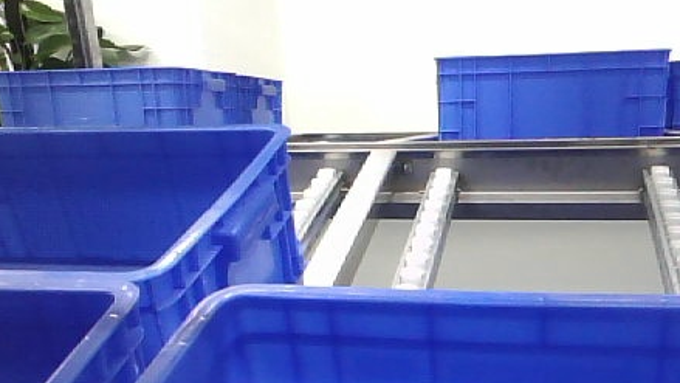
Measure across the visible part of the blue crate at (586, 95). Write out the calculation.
True span ≈ 41.5 cm
Edge pixels: (438, 98), (666, 92)
Span in the image = √((666 - 438)² + (98 - 92)²) = 228 px
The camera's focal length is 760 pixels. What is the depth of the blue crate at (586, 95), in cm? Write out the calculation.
Distance = focal length × true span / span in the image = 760 × 41.5 / 228 = 138.3 cm
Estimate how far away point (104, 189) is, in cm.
83.5
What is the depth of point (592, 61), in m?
1.40
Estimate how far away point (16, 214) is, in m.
0.87
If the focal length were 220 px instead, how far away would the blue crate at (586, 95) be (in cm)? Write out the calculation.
Distance = focal length × true span / span in the image = 220 × 41.5 / 228 = 40.0 cm
